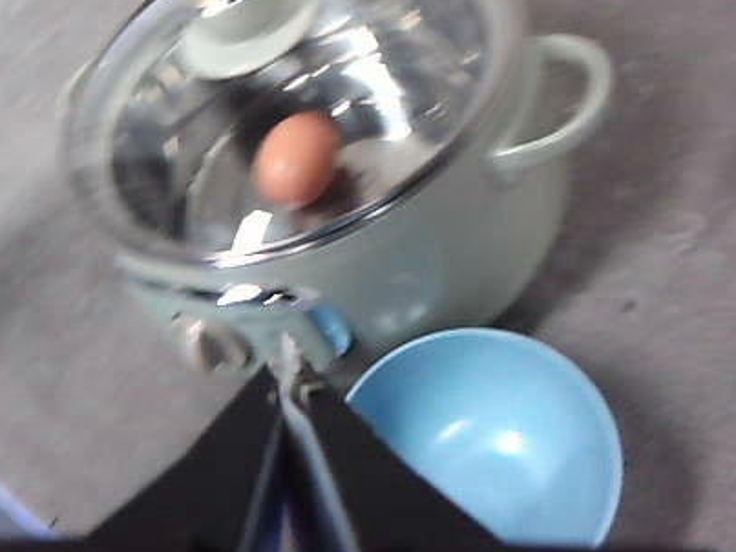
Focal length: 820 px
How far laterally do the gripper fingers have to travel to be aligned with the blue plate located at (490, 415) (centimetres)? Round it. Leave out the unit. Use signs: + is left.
-10
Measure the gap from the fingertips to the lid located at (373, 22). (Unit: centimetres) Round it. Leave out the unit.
37
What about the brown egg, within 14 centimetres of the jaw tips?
no
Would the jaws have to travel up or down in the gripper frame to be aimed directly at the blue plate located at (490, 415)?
down
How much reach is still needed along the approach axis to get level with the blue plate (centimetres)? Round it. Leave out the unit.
21
